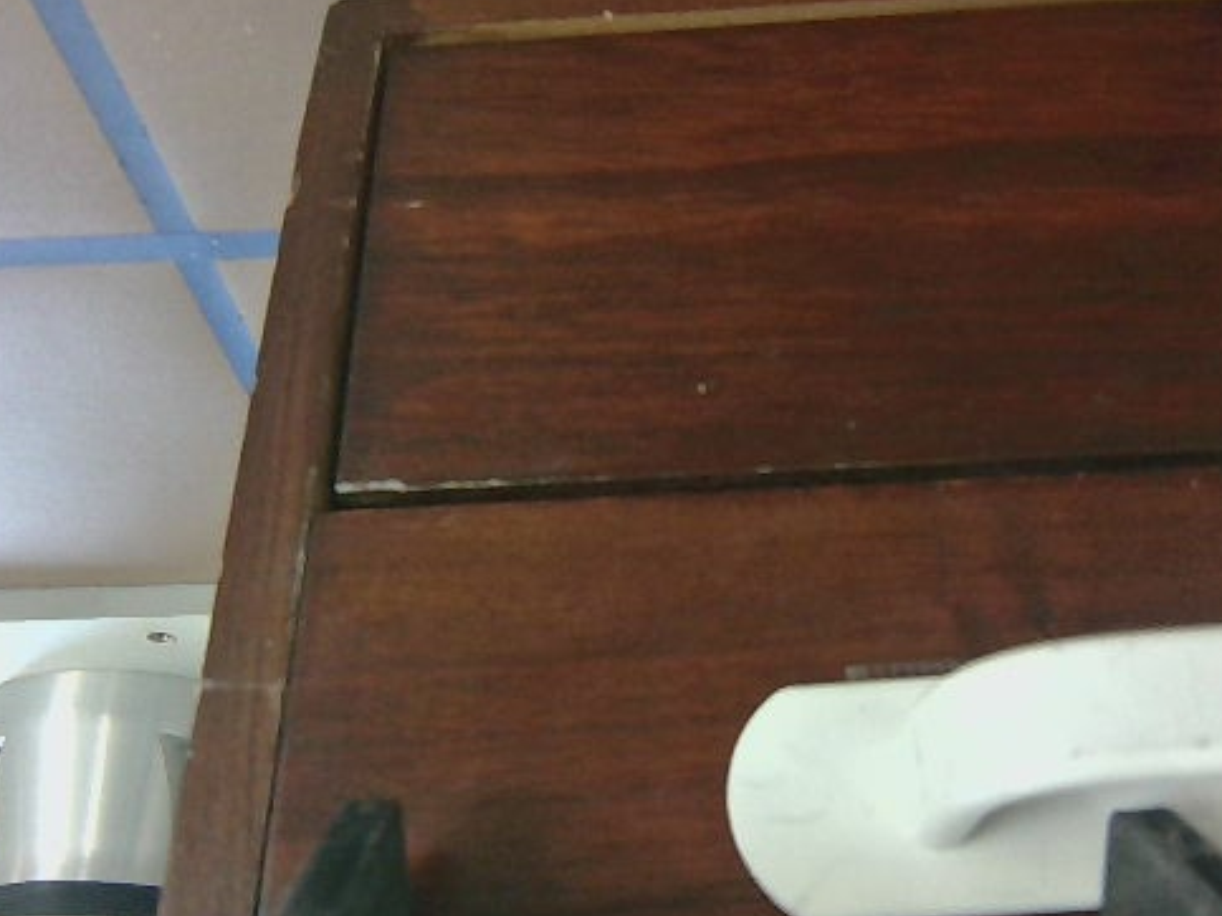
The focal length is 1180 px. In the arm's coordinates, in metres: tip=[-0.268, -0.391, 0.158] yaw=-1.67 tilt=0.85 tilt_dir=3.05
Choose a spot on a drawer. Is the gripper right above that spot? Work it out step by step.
Drawer: at (552, 745)
Where the gripper would land: (721, 5)
Offset right in the picture: about -0.027 m
Offset up in the picture: about 0.007 m, after correcting for the viewing angle (in raw pixels, the point is below the landing spot)
Picture right, in the arm's axes = (cos(yaw), sin(yaw)) = (cos(-1.67), sin(-1.67)) = (-0.099, -0.995)
Picture up, in the arm's axes = (-sin(yaw), cos(yaw)) = (0.995, -0.099)
Move = offset right * picture right + offset up * picture up = -0.027 * (-0.099, -0.995) + 0.007 * (0.995, -0.099) = (0.010, 0.026) m
Target = tip + move = (-0.268, -0.391) + (0.010, 0.026) = (-0.258, -0.365) m
Length of the move = sqrt(0.010^2 + 0.026^2) = 0.028 m
Lined up (within 0.02 m)? 0.028 >= 0.02, so no
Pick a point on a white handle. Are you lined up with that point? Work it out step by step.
White handle: at (1058, 757)
Where the gripper would land: (721, 5)
Offset right in the picture: about 0.031 m
Offset up in the picture: about 0.031 m, after correcting for the viewing angle (in raw pixels, the point is below the landing spot)
Picture right, in the arm's axes = (cos(yaw), sin(yaw)) = (cos(-1.67), sin(-1.67)) = (-0.099, -0.995)
Picture up, in the arm's axes = (-sin(yaw), cos(yaw)) = (0.995, -0.099)
Move = offset right * picture right + offset up * picture up = 0.031 * (-0.099, -0.995) + 0.031 * (0.995, -0.099) = (0.028, -0.034) m
Target = tip + move = (-0.268, -0.391) + (0.028, -0.034) = (-0.240, -0.425) m
Length of the move = sqrt(0.028^2 + (-0.034)^2) = 0.044 m
Lined up (within 0.02 m)? 0.044 >= 0.02, so no
